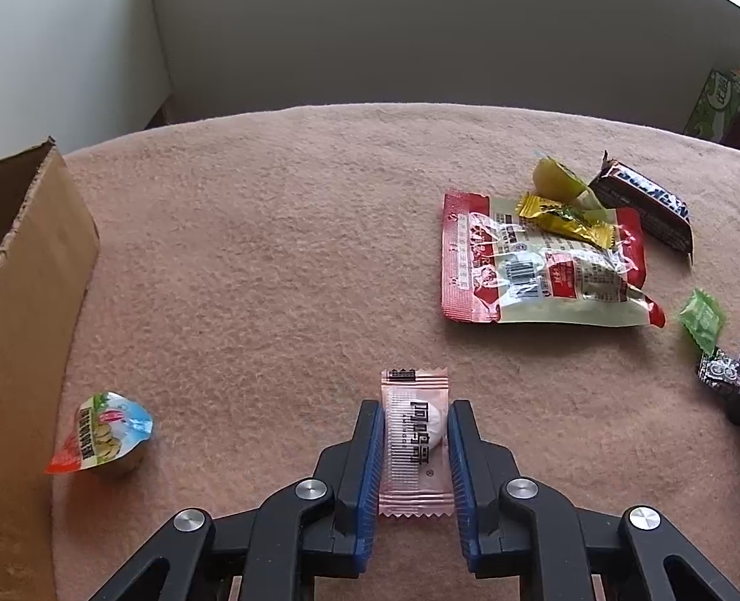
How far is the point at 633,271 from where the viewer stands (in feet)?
0.498

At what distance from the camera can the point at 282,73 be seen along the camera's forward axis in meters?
0.594

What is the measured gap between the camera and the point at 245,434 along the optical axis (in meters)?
0.123

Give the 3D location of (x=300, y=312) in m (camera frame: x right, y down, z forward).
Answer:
(-0.027, 0.004, 0.153)

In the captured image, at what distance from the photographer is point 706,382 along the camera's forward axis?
0.122 metres

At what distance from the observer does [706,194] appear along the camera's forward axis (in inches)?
8.31

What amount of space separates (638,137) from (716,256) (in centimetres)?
12.8

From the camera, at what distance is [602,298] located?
14.3 cm

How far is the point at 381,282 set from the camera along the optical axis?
0.527 feet

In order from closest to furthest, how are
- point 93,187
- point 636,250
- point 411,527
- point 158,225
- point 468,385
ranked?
point 411,527, point 468,385, point 636,250, point 158,225, point 93,187

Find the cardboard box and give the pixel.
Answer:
(18,345)

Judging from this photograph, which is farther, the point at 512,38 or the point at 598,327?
the point at 512,38

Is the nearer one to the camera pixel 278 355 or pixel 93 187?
pixel 278 355

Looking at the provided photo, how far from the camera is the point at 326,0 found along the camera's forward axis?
497 mm

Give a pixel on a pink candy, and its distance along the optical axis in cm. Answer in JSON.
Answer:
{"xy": [414, 450], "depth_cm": 11.6}

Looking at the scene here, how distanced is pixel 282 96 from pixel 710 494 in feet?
2.426

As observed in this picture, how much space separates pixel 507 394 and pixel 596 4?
0.737 meters

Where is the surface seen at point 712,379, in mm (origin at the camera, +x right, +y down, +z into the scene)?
(141, 33, 120)

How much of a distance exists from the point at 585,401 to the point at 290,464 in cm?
10.4
